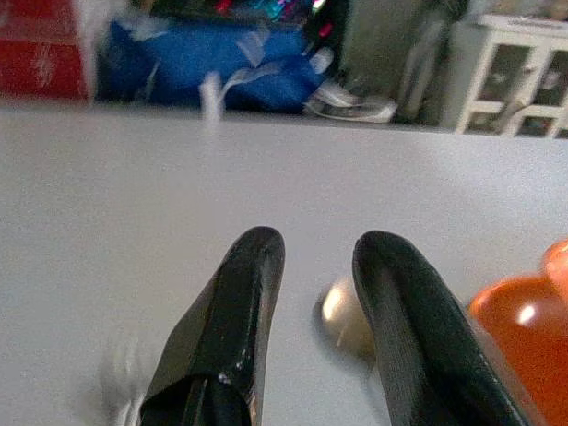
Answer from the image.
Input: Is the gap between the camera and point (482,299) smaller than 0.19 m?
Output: no
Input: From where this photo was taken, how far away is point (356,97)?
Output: 0.812 m
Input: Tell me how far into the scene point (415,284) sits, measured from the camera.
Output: 0.072 m
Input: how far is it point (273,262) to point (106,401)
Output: 0.160 m
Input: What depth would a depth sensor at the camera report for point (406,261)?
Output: 0.080 m
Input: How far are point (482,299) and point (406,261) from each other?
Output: 0.225 m
